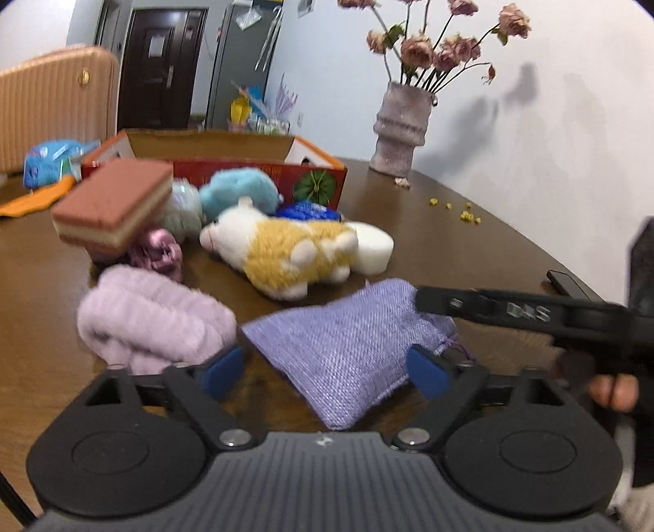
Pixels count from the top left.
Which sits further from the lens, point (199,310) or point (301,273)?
point (301,273)
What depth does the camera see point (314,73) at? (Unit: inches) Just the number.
63.7
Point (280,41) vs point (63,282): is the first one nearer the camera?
no
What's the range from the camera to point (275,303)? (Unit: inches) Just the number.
9.2
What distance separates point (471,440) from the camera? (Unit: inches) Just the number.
2.1
